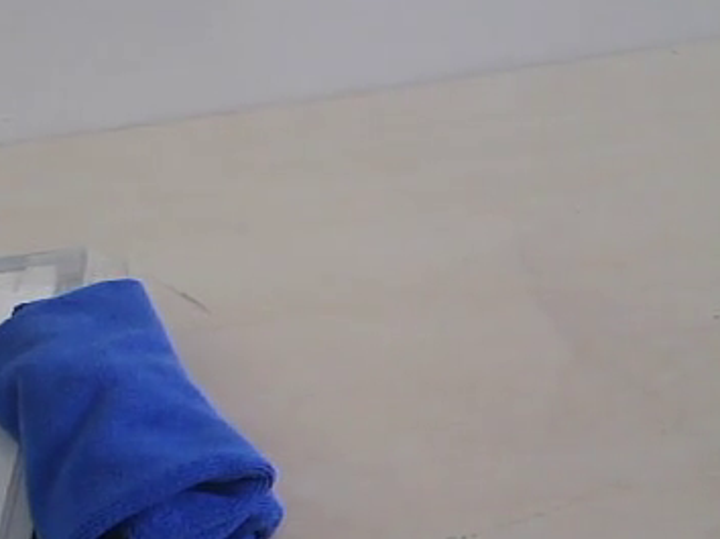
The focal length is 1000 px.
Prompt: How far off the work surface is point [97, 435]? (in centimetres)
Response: About 4.5 centimetres

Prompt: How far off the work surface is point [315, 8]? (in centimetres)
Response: About 5.4 centimetres

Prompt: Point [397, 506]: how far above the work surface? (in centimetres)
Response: About 0.0 centimetres

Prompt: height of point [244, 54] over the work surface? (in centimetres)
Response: About 3.3 centimetres

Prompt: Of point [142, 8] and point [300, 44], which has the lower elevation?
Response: Point [300, 44]

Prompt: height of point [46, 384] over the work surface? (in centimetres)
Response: About 4.5 centimetres

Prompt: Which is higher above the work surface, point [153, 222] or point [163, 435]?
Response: Point [163, 435]

